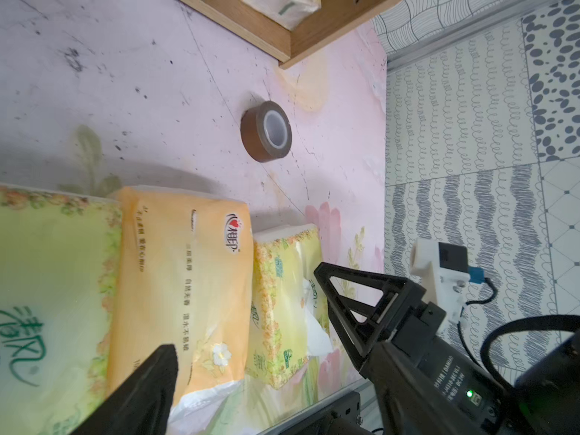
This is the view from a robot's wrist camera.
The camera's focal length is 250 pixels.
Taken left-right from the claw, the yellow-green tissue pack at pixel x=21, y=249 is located 10.4 cm to the left.
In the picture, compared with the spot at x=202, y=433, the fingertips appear higher.
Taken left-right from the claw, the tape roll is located 0.9 cm to the left.
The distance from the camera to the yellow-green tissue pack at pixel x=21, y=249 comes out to 10.2 cm.
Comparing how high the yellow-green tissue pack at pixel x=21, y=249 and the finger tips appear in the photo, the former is higher.
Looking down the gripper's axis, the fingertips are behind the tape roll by 20.3 cm.
